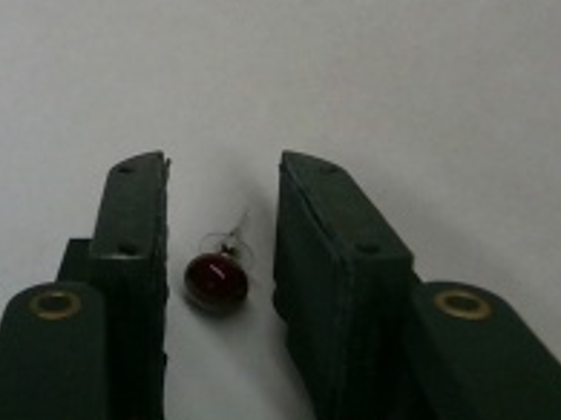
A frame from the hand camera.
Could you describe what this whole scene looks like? Two dark gripper jaws reach in from the bottom of the view over a plain, pale surface. Between them lies a small, shiny dark red rounded piece with a thin wire-like post and clasp behind it, looking like a stud earring. Nothing else is on the surface in view.
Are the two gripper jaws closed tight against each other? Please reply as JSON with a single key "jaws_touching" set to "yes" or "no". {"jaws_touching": "no"}
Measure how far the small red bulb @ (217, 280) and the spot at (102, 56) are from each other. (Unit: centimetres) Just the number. 6.3
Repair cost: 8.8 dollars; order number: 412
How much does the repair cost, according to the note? 8.8 dollars
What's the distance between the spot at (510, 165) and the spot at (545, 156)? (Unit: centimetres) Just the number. 0.7
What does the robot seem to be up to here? Getting ready to grasp a small item
